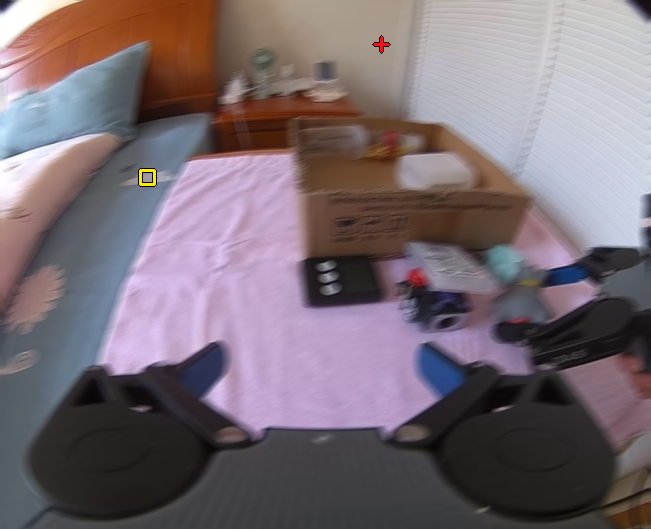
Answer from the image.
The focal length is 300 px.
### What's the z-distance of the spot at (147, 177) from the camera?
The camera's distance to the spot at (147, 177) comes out to 59.3 centimeters.

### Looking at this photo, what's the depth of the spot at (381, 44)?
The camera's distance to the spot at (381, 44) comes out to 103.0 centimeters.

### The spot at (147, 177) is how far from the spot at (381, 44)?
The vector from the spot at (381, 44) to the spot at (147, 177) has a length of 111.2 centimeters.

